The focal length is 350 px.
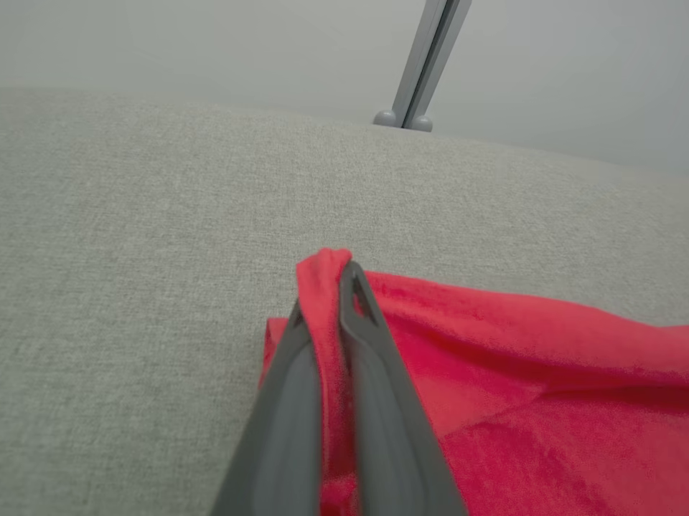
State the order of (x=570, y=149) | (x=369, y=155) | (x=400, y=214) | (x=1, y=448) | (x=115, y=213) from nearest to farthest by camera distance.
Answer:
1. (x=1, y=448)
2. (x=115, y=213)
3. (x=400, y=214)
4. (x=369, y=155)
5. (x=570, y=149)

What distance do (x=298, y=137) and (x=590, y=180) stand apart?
0.281 m

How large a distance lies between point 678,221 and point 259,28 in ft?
1.894

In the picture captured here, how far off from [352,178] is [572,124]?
61.5 centimetres

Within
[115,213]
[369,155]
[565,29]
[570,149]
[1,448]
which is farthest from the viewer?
[570,149]

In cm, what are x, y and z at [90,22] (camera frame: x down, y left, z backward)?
(-35.9, 38.7, -50.5)

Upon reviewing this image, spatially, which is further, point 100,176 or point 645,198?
point 645,198

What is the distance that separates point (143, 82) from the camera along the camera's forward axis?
57.6 cm

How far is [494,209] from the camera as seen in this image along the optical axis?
26.1 centimetres

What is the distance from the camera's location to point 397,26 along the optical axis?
522mm

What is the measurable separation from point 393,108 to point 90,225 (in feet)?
1.808

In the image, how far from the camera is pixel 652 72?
57.7cm

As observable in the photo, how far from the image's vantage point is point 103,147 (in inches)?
9.44

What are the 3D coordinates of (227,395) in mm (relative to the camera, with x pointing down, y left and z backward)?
(56, 48, -146)

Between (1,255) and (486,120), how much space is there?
69.8cm

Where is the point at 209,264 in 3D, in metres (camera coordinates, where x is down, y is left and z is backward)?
(0.003, 0.071, -0.186)

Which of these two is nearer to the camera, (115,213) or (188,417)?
(188,417)

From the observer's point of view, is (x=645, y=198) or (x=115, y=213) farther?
(x=645, y=198)

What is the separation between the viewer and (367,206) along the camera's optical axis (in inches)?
9.36

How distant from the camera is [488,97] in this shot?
2.016 feet

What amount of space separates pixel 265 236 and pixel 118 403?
10.6 cm

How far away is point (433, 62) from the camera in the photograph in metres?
0.569

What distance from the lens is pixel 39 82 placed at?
0.566 metres
